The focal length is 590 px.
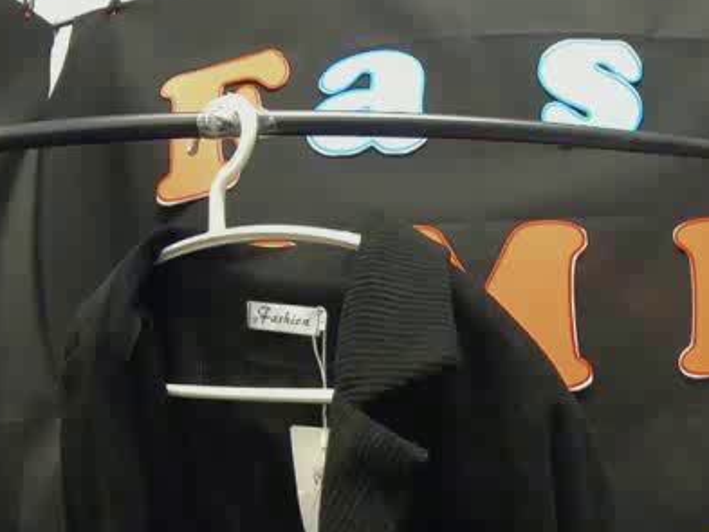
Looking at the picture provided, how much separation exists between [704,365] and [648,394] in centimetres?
12.1

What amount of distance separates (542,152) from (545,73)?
21.9 centimetres

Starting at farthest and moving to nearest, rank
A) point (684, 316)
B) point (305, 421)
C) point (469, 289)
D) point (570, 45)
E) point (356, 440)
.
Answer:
point (570, 45), point (684, 316), point (305, 421), point (469, 289), point (356, 440)

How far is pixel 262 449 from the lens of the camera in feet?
1.102

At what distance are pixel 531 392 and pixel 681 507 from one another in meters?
0.853

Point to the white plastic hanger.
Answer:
(323, 237)

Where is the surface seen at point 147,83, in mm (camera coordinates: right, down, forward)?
(-487, -443, 1164)

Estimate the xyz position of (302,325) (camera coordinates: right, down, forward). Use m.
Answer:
(-0.031, 0.038, 0.330)

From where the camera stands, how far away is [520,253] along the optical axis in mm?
971

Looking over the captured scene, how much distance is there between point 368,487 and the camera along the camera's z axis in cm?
19.1

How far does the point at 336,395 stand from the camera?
0.728ft

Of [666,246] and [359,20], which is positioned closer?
[666,246]

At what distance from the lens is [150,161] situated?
110.9 centimetres

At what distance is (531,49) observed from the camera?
1.100 meters

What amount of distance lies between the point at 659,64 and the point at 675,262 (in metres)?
0.516

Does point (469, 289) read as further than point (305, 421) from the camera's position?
No

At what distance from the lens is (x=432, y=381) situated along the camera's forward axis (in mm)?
226

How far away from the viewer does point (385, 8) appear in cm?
117.6
